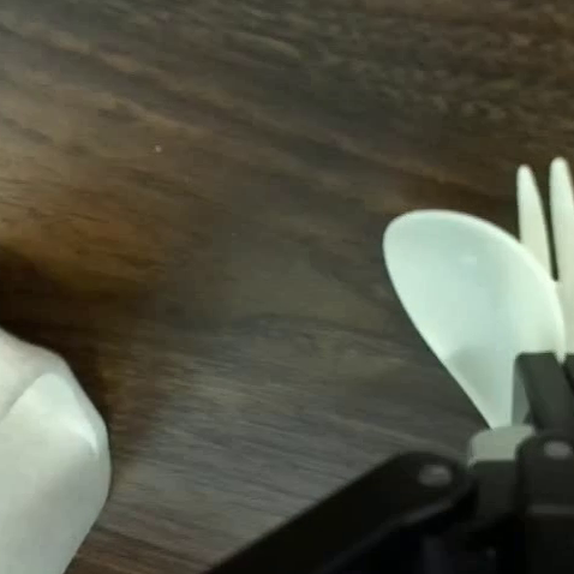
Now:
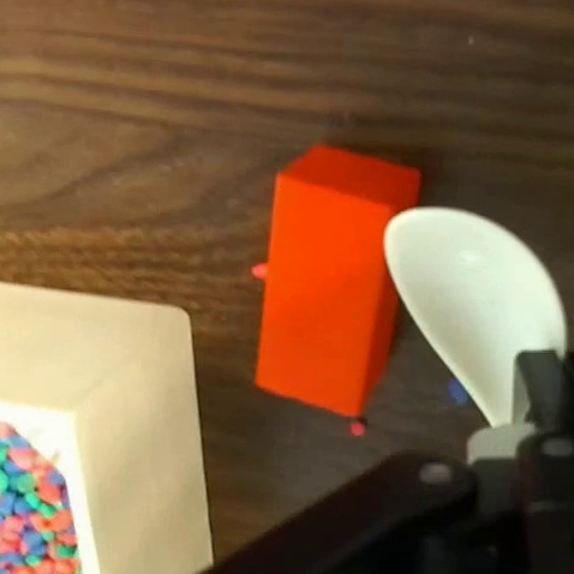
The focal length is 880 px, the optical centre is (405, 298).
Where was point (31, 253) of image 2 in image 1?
out of view
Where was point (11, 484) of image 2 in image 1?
out of view
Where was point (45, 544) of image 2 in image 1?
out of view
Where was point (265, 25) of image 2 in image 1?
out of view
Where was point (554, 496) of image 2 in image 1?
on the gripper
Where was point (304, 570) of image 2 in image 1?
on the gripper
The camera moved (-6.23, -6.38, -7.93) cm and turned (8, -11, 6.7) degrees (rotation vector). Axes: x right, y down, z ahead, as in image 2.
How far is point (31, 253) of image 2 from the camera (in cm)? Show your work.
Same point in image 1: out of view, so can't triangulate
Depth ≈ 26.4 cm
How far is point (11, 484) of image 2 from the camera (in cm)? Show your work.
Same point in image 1: out of view, so can't triangulate
Depth ≈ 29.4 cm
